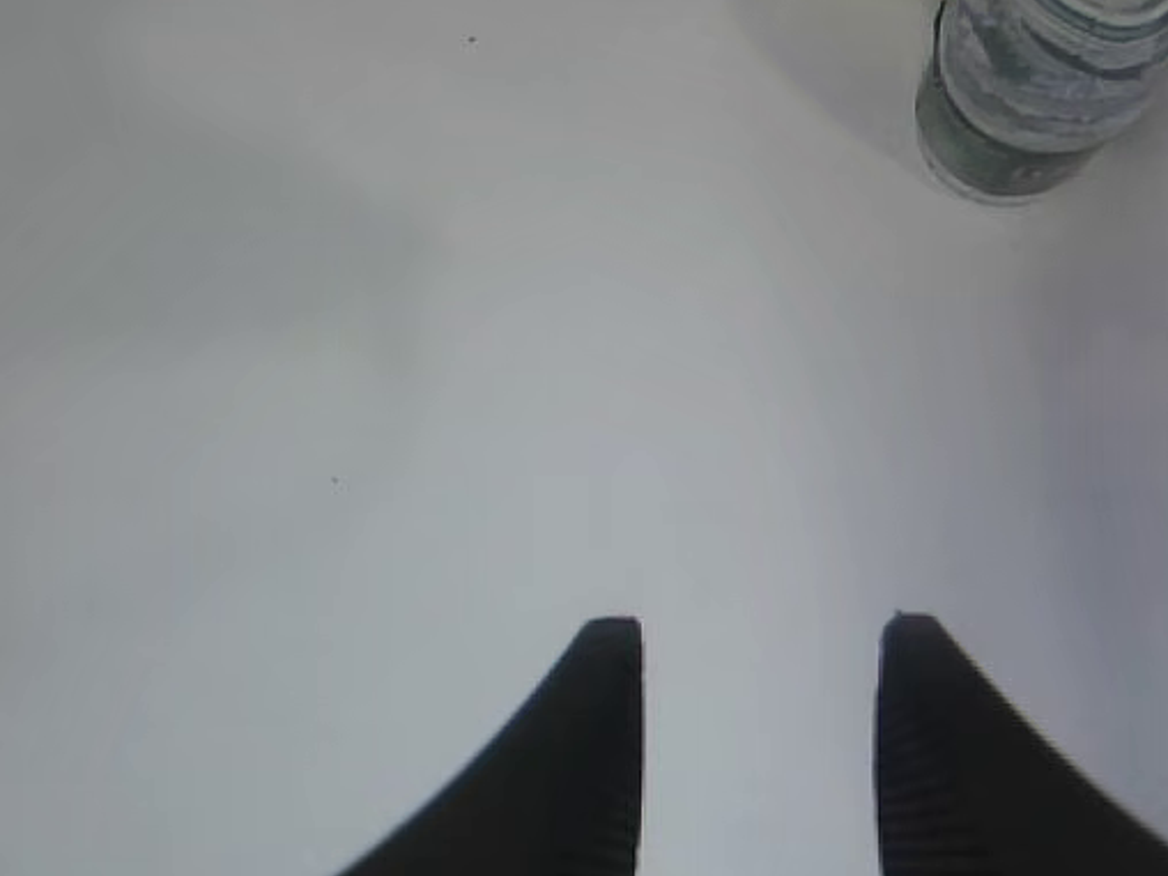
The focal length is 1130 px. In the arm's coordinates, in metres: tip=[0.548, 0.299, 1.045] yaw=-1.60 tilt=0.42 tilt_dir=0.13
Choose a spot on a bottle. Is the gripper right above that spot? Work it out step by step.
Bottle: pixel (1065, 26)
Where the gripper would land: (801, 541)
Error right in the image ≈ 0.059 m
Error up in the image ≈ 0.125 m
Image right, in the arm's axes = (cos(yaw), sin(yaw)) = (cos(-1.60), sin(-1.60)) = (-0.029, -1.000)
Image up, in the arm's axes = (-sin(yaw), cos(yaw)) = (1.000, -0.029)
Move = error right * image right + error up * image up = 0.059 * (-0.029, -1.000) + 0.125 * (1.000, -0.029) = (0.123, -0.063) m
Goal = tip + move = (0.548, 0.299) + (0.123, -0.063) = (0.671, 0.236) m
Distance to move = sqrt(0.123^2 + (-0.063)^2) = 0.138 m
Lined up (within 0.02 m)? 0.138 >= 0.02, so no
